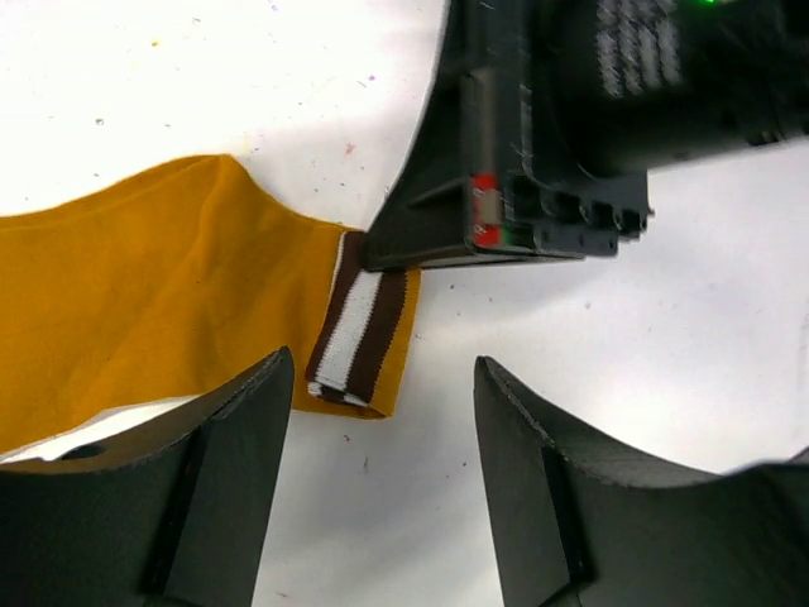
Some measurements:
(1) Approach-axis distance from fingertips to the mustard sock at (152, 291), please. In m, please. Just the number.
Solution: 0.044
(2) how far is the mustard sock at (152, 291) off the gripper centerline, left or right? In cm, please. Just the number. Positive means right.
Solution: -9.3
